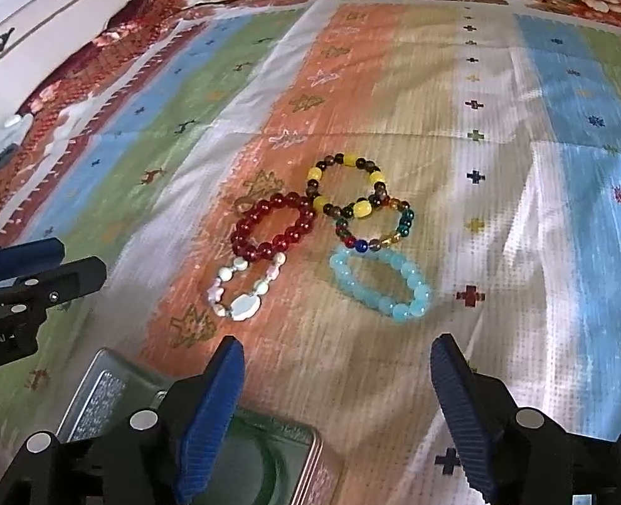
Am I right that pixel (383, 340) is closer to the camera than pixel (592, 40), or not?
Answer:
Yes.
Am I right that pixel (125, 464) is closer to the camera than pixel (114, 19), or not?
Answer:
Yes.
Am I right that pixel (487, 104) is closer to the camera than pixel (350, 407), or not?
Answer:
No.
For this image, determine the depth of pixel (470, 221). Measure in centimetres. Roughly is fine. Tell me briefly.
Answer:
Approximately 28 cm.
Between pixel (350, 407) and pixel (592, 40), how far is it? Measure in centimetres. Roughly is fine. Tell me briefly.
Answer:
65 cm
